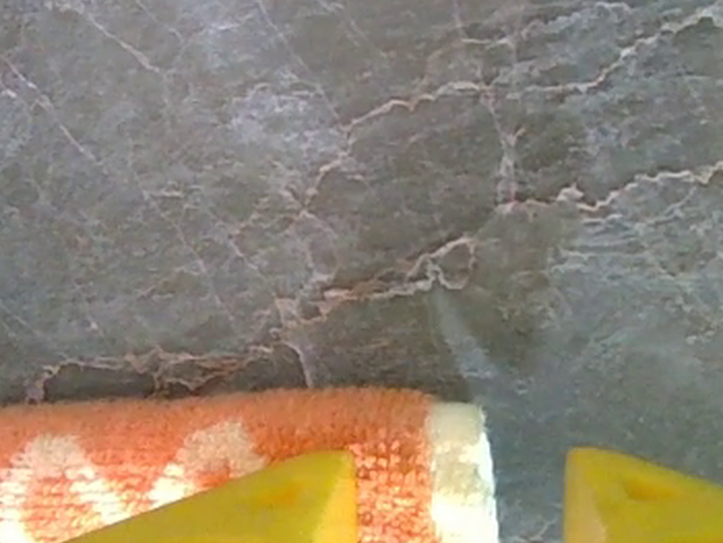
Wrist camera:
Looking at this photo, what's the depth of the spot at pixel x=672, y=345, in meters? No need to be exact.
0.09 meters
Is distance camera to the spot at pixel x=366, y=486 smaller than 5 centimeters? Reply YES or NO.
NO
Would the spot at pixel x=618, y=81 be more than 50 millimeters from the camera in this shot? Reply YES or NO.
YES
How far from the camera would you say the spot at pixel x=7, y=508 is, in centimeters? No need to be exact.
11 centimeters
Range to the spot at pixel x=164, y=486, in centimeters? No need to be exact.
11 centimeters
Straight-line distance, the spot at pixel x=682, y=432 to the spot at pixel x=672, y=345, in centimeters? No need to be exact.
1 centimeter
